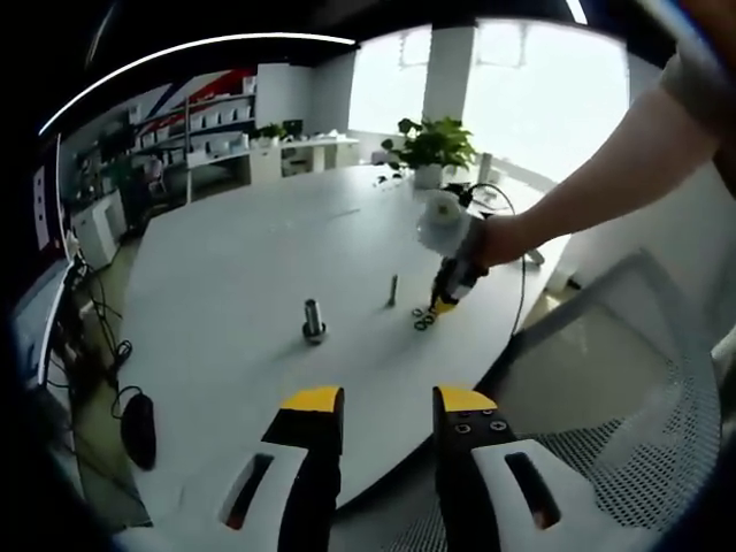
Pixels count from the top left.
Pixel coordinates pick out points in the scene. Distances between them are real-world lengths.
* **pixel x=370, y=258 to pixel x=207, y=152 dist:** 5.44 m
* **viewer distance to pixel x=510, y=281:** 0.51 m
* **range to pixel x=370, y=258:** 0.53 m
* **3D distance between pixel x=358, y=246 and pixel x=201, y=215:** 0.64 m
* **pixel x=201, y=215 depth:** 0.69 m
